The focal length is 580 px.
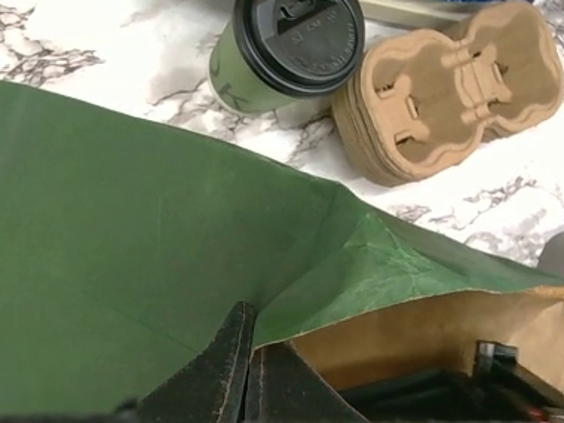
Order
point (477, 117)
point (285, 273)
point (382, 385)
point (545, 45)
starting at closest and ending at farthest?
point (285, 273)
point (382, 385)
point (477, 117)
point (545, 45)

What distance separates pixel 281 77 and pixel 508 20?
24.5 centimetres

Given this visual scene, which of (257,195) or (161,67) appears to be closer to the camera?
(257,195)

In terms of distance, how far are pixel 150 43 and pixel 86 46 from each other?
0.047 meters

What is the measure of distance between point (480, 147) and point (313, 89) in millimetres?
268

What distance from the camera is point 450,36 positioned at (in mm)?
491

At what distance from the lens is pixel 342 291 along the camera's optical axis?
121 mm

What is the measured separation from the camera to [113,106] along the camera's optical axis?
42.7 centimetres

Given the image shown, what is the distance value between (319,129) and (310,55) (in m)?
0.137

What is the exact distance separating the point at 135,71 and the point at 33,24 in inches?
2.96

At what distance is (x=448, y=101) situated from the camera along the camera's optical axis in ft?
1.536

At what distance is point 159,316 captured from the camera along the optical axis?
18.0 centimetres

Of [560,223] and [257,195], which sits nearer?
[257,195]

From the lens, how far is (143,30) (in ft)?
1.454

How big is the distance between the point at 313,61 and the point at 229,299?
0.774ft

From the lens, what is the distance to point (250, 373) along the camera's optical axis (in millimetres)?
96

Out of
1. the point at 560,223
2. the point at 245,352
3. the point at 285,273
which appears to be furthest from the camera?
the point at 560,223

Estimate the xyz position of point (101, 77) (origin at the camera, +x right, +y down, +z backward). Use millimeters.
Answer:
(-131, -96, -426)

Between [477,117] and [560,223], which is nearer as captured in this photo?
[477,117]

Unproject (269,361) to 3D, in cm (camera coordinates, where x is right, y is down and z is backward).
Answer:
(-0.2, 2.6, -10.1)

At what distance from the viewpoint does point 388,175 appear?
444 millimetres

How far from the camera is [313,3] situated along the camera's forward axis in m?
0.371

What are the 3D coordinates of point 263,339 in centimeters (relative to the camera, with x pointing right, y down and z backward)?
(-0.4, 2.5, -11.4)
